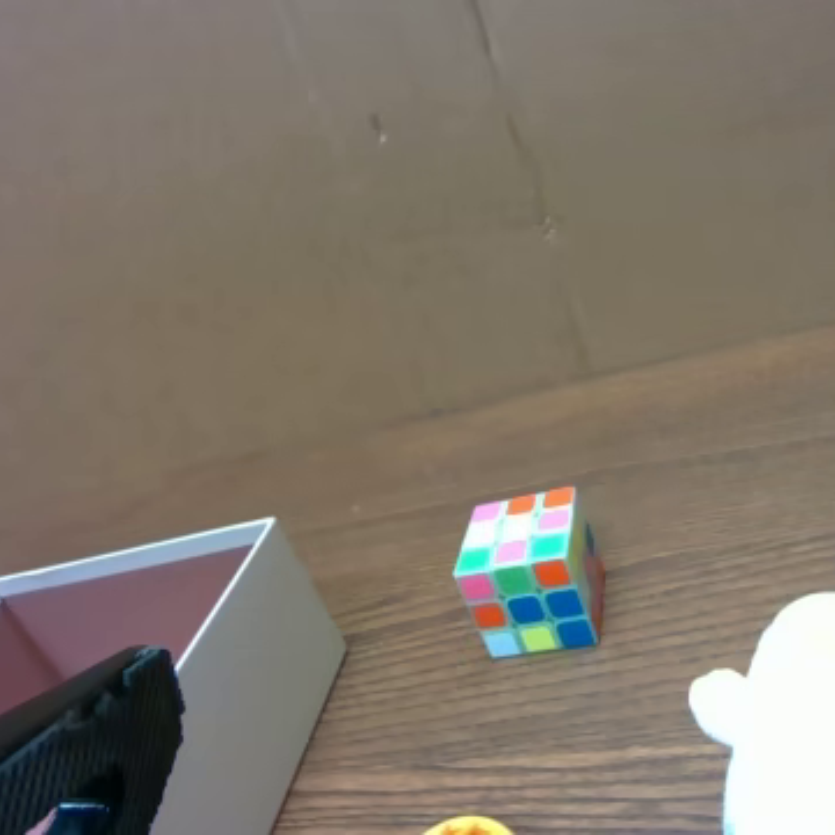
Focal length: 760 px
Q1. How much reach is still needed along the approach axis to get level with the colour cube at (527,571)? Roughly is fine.
A1. 21 centimeters

